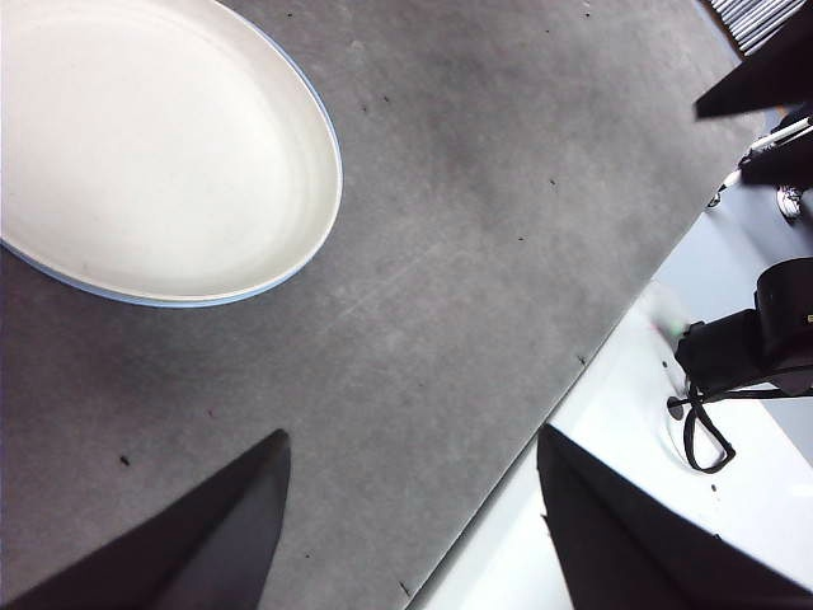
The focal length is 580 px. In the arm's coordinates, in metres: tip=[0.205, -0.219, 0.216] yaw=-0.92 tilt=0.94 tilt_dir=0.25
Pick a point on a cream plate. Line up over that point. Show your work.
Cream plate: pixel (154, 145)
Where the gripper would land: (226, 537)
Offset right in the image ~ -0.071 m
Offset up in the image ~ 0.190 m
Image right, in the arm's axes = (cos(yaw), sin(yaw)) = (cos(-0.92), sin(-0.92)) = (0.606, -0.796)
Image up, in the arm's axes = (-sin(yaw), cos(yaw)) = (0.796, 0.606)
Move = offset right * image right + offset up * image up = -0.071 * (0.606, -0.796) + 0.190 * (0.796, 0.606) = (0.108, 0.172) m
New position = tip + move = (0.205, -0.219) + (0.108, 0.172) = (0.313, -0.047) m
Distance to move = sqrt(0.108**2 + 0.172**2) = 0.203 m
Lined up to begin with (within 0.02 m)? 0.203 >= 0.02, so no
